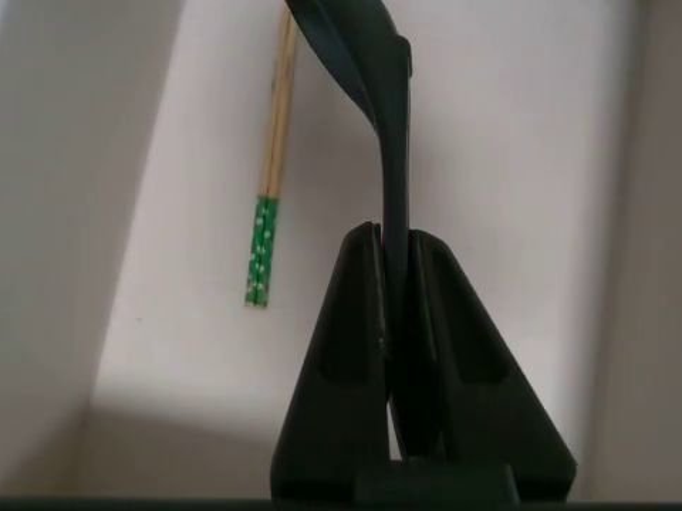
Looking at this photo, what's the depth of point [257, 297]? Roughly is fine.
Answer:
31 cm or so.
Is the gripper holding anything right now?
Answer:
Yes, it is holding a dark utensil that looks like a spoon by its handle.
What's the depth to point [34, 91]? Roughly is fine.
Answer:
It's 21 cm away.
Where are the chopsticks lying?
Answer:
They are lying on the flat white bottom of a drawer or box, to the left of the gripper.
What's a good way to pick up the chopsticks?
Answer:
Close the gripper across both sticks near their middle, squeezing gently so they stay together and don't roll.
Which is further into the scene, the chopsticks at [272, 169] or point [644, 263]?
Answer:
The chopsticks at [272, 169], I'd say.
